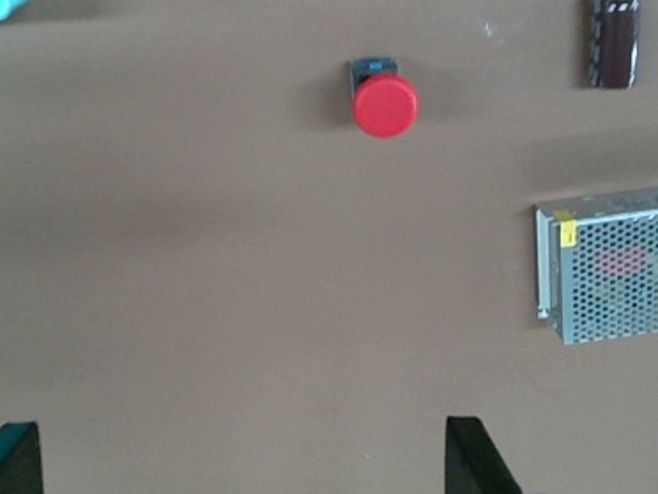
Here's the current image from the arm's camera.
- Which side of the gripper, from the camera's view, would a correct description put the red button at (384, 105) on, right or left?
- right
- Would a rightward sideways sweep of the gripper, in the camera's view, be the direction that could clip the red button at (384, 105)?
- yes
